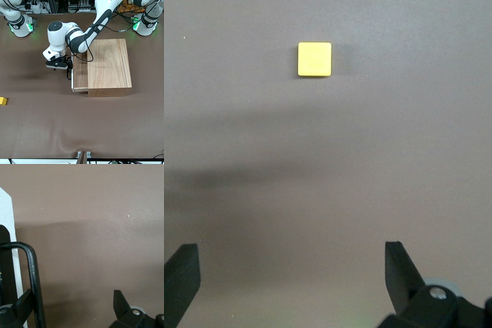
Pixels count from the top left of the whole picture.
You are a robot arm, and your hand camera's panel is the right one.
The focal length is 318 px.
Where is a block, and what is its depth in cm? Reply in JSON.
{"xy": [314, 59], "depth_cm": 48.3}
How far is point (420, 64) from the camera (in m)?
0.522
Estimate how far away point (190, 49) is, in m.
0.532
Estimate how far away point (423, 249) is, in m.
0.591
